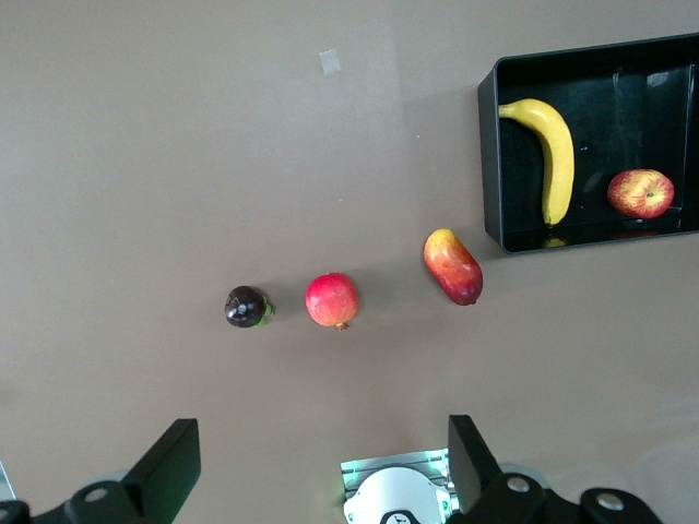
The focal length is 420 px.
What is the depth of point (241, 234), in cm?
64.3
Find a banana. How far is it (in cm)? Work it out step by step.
Position in the image: (559, 152)
Opposite edges: (524, 99), (569, 204)
Apparent size = sqrt((569 - 524)^2 + (204 - 99)^2) = 114 px
Actual size: about 15.9 cm
Distance = focal length * actual size / apparent size = 420 * 15.9 / 114 = 58.6 cm
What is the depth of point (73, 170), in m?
0.62
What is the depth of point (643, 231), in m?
0.57
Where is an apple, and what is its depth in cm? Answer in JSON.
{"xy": [639, 192], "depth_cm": 56.9}
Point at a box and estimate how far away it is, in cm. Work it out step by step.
Position in the image: (487, 164)
Opposite edges: (582, 48), (605, 242)
Apparent size = sqrt((605 - 582)^2 + (242 - 48)^2) = 195 px
Actual size: about 24.8 cm
Distance = focal length * actual size / apparent size = 420 * 24.8 / 195 = 53.4 cm
